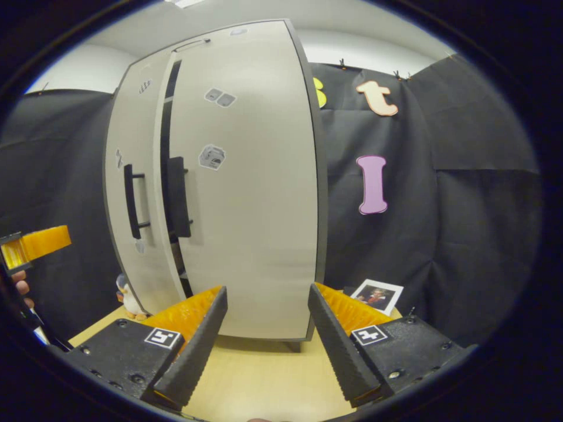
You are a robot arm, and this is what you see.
- Distance of the spot at pixel (330, 275) from the lens? Tell me briefly.
- I'd say 32 inches.
- What's the range from the camera to the spot at pixel (196, 194)? Tell me briefly.
- 11 inches.
- Looking at this photo, is the spot at pixel (372, 244) farther from the camera than the spot at pixel (255, 152)?
- Yes
- How far away from the viewer does the spot at pixel (222, 165) sit? Tell me briefly.
- It's roughly 10 inches from the lens.
